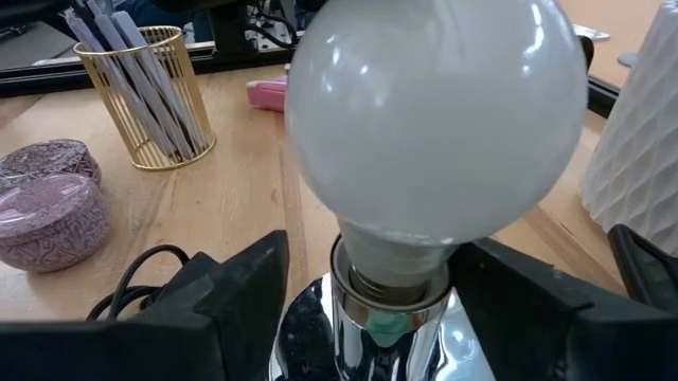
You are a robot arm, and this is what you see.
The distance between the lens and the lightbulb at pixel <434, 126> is 2 in.
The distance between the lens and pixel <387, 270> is 3 in.
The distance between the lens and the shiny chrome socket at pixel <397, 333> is 4 in.
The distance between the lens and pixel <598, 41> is 21 in.
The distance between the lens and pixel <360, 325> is 4 in.
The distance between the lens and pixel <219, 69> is 20 in.
